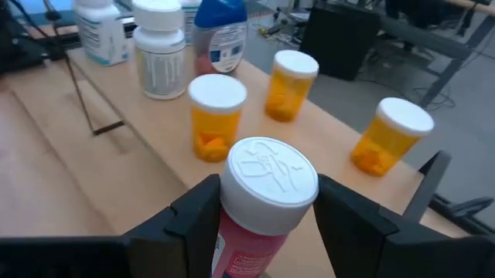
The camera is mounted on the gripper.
[INFO] sideways offset of the white cap near (268, 188) from fingertips: left 2 mm
[INFO] the white cap near (268, 188) depth estimate: 90 mm
